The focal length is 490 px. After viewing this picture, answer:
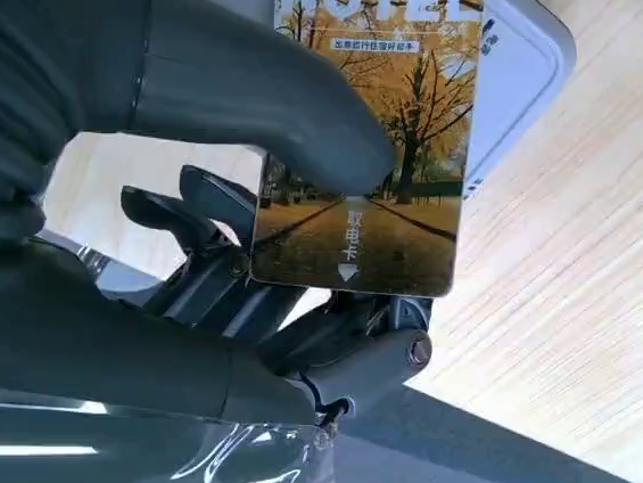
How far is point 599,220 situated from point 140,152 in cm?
19.0

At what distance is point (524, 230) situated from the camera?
205 mm

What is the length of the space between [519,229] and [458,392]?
4.74 inches

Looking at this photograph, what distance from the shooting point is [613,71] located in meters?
0.161

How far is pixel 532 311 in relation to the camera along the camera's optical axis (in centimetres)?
23.6

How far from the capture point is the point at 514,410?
29.1 cm

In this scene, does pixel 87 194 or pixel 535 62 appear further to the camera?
pixel 87 194

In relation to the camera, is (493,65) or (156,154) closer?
(493,65)

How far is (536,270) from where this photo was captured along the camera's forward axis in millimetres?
219

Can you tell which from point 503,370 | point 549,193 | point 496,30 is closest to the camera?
point 496,30

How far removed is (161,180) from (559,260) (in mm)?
176

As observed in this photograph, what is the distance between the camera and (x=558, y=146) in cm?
18.0

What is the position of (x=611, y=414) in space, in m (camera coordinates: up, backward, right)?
(-0.109, -0.289, 0.183)

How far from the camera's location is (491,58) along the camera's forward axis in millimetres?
142

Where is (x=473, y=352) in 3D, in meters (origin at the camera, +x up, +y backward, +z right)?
(-0.060, -0.257, 0.082)

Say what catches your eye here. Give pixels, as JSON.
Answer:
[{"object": "hotel card", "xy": [419, 136]}]

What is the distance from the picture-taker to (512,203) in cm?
19.7
